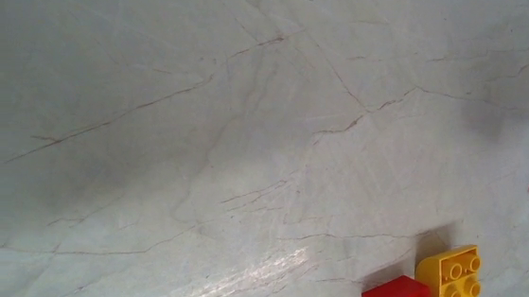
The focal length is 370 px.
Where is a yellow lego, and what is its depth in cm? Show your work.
Pixel: (449, 273)
Edge pixels: (418, 281), (479, 282)
Size in pixels = sqrt((479 - 418)^2 + (282 - 281)^2) = 61 px
Real size: about 3.4 cm
Distance = focal length * real size / size in pixels = 370 * 3.4 / 61 = 20.6 cm
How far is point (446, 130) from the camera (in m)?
0.216
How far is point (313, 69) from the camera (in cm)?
17.1
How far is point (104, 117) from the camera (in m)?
0.134
